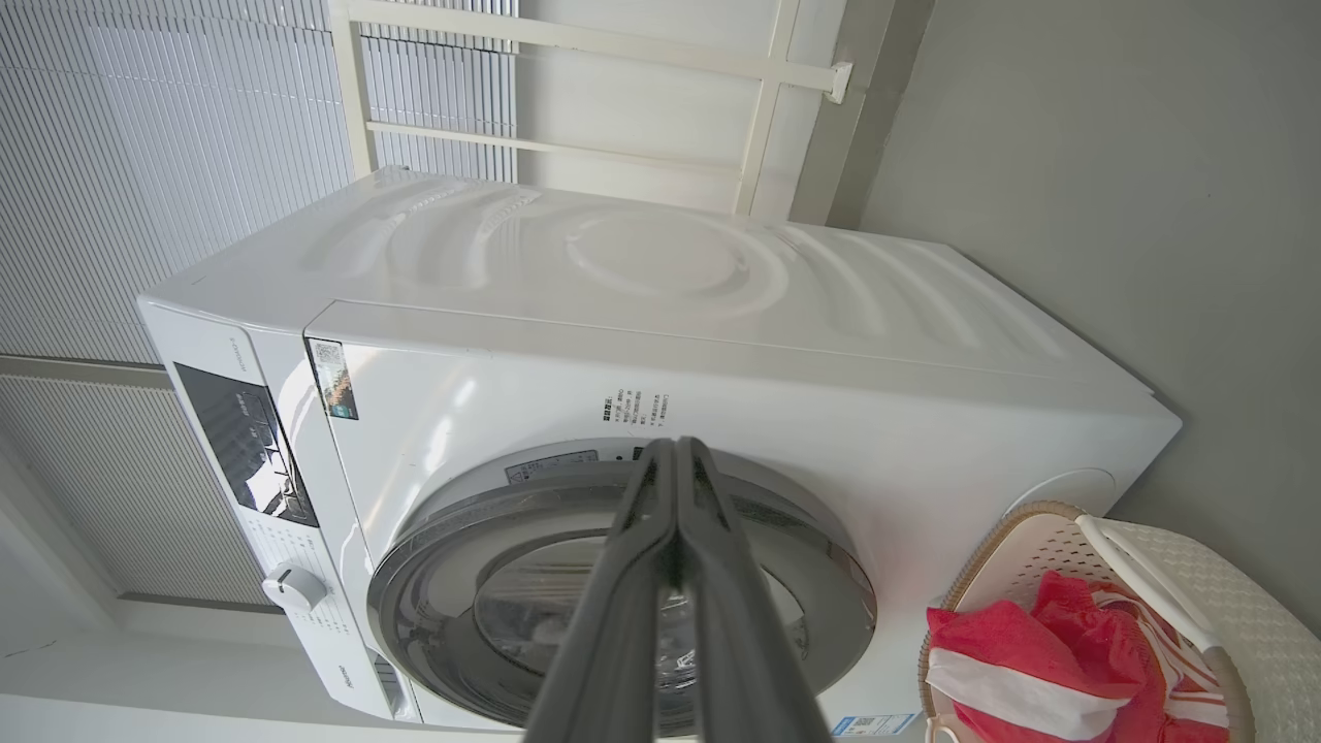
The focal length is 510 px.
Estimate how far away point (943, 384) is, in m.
0.385
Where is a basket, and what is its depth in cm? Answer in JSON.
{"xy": [1048, 538], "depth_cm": 40.7}
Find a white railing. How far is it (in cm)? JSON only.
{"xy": [768, 68], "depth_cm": 94.1}
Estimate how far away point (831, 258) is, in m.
0.596
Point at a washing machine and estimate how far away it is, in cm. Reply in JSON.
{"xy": [438, 349], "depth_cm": 34.7}
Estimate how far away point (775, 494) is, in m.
0.383
